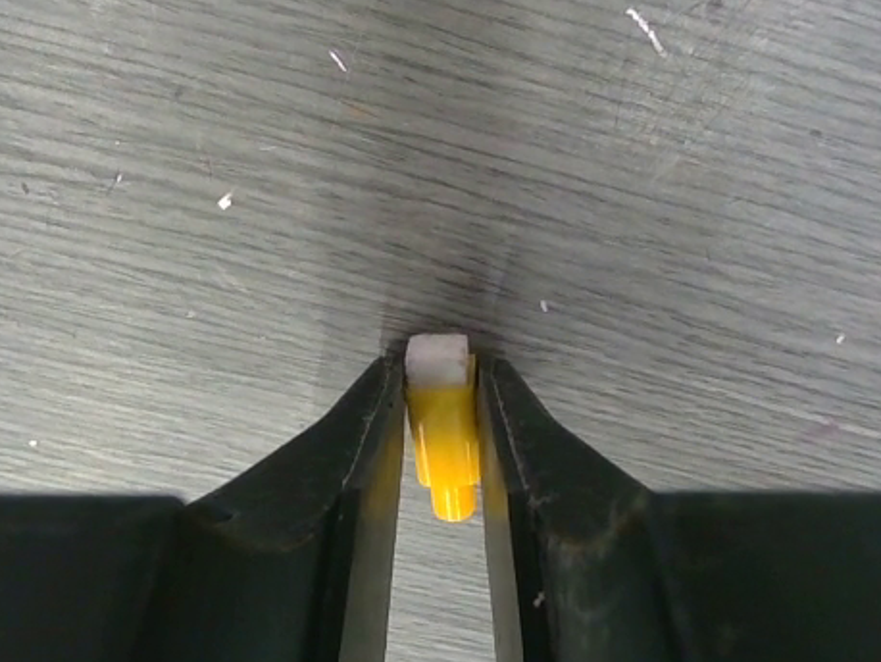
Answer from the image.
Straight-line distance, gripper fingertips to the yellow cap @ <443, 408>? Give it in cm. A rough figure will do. Approximately 1 cm.
